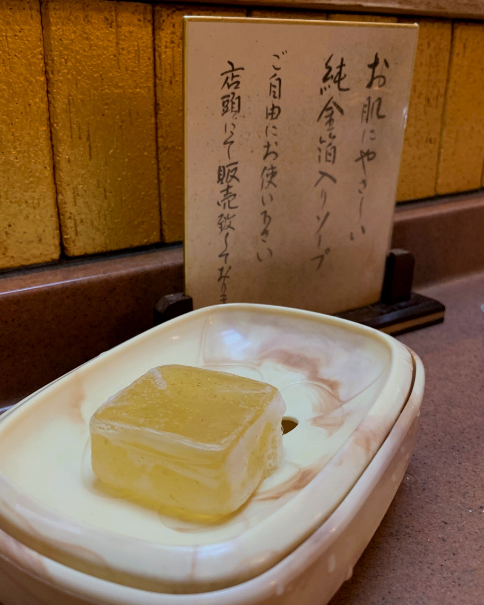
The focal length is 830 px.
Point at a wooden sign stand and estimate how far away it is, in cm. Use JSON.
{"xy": [378, 315], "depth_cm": 51.7}
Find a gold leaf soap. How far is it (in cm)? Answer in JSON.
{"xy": [189, 440], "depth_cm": 32.0}
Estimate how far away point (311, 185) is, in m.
0.47
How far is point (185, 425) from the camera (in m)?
0.33
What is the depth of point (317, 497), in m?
0.31
